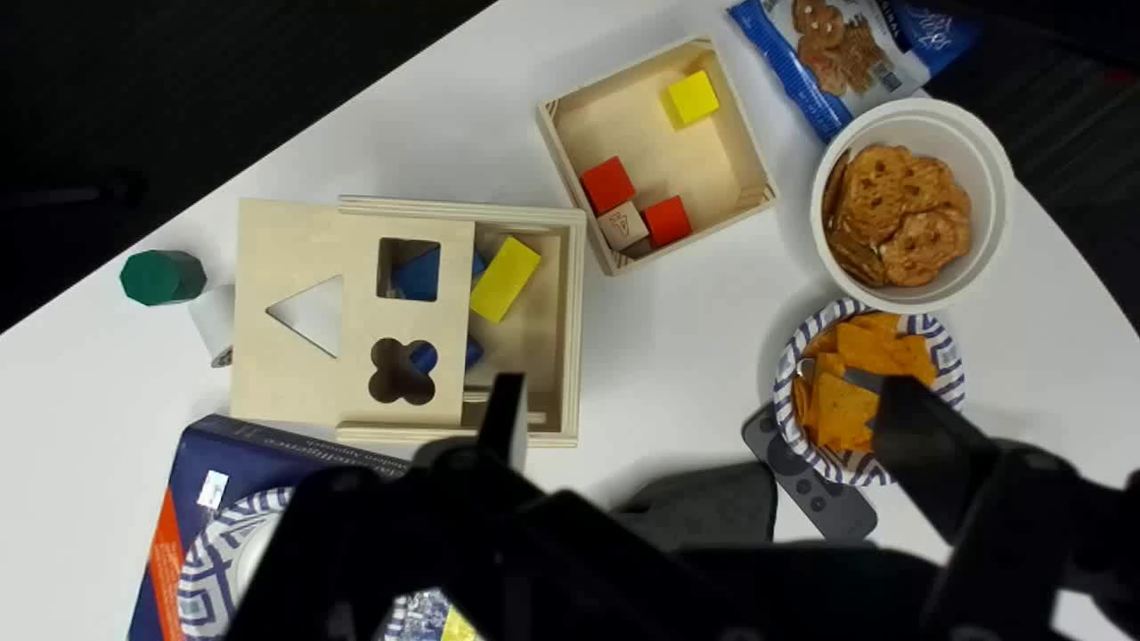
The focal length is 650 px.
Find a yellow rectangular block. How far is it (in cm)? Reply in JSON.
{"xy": [505, 278], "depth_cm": 47.3}
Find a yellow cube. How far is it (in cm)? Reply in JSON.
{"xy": [694, 96], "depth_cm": 49.2}
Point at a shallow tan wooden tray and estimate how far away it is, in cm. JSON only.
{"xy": [694, 170], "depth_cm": 51.6}
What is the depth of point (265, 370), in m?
0.380
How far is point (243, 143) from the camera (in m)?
1.261
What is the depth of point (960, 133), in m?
0.484
